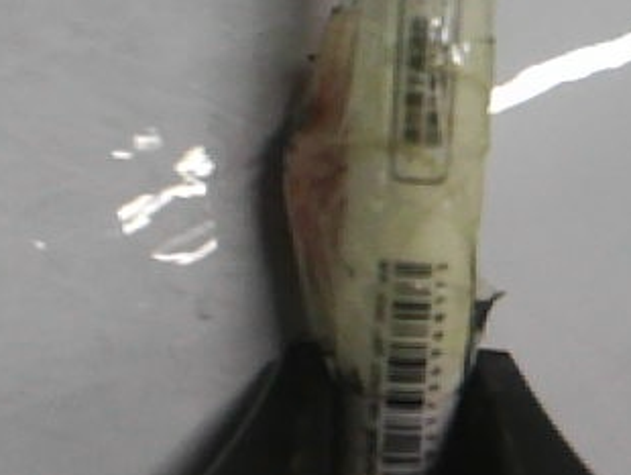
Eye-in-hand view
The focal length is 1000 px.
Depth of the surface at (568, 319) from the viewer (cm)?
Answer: Roughly 14.4 cm from the viewpoint.
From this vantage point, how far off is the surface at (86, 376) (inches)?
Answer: It's about 4.0 in away.
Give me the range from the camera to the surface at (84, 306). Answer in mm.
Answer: Somewhere near 101 mm.
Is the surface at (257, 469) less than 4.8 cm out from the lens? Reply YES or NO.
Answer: NO
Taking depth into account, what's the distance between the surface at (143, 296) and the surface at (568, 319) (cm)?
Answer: Looks like 6.7 cm.
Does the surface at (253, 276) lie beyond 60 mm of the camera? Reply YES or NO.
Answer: YES
